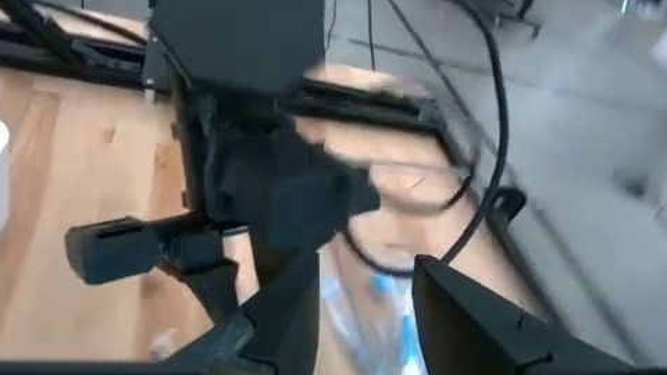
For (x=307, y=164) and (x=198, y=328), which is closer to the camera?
(x=307, y=164)

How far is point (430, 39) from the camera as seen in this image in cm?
355.6

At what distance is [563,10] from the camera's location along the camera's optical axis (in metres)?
5.360

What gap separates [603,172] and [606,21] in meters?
3.580

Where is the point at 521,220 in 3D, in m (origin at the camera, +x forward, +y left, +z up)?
(2.193, -0.907, -0.158)

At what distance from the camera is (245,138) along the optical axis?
23.7 centimetres

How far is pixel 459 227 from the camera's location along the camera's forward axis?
22.16 inches

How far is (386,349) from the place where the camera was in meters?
0.393

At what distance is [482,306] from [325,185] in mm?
137

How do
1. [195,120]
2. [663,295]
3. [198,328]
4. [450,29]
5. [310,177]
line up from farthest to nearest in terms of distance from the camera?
[450,29] > [663,295] > [198,328] > [195,120] > [310,177]

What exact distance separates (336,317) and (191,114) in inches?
9.41

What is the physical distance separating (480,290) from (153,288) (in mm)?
338

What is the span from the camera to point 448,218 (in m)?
0.568

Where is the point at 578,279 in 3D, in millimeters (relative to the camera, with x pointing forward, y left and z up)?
(2007, -1086, -410)

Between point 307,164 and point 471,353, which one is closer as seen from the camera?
point 471,353

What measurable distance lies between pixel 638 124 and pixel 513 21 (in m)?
1.640

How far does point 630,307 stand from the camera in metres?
1.993

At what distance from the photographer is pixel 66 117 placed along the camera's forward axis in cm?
47.5

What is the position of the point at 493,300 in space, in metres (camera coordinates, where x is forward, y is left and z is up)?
(0.080, -0.028, -0.020)

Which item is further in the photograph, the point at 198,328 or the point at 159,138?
the point at 159,138

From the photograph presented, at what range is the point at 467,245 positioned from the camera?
1.774 ft

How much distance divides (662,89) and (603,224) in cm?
311.8

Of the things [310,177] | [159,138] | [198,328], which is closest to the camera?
[310,177]
